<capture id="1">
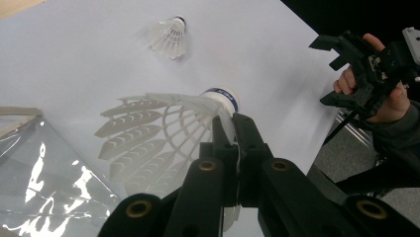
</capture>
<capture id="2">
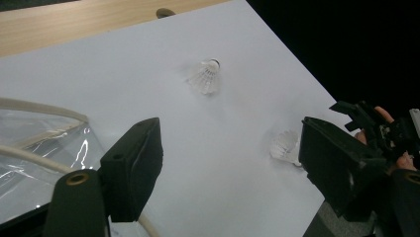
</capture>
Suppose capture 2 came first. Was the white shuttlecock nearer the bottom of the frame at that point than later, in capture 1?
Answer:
yes
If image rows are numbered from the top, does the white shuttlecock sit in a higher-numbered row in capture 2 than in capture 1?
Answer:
yes
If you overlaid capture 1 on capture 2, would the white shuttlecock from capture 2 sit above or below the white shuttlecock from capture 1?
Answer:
below
